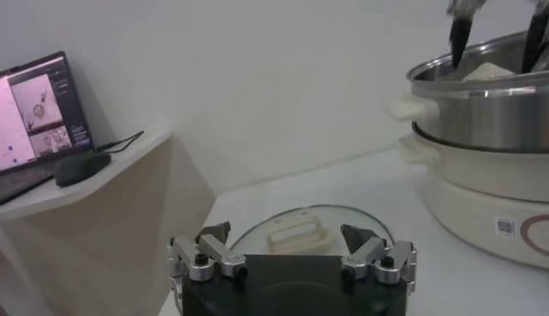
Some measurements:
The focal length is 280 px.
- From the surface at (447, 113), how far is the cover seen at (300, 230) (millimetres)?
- 248 mm
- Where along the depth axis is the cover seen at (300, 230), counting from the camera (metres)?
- 0.427 m
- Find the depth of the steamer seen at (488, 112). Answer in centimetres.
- 27.3 cm
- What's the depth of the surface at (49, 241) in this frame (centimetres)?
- 88.2 cm
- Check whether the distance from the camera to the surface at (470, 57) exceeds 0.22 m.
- yes
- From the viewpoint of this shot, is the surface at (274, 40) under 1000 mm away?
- yes
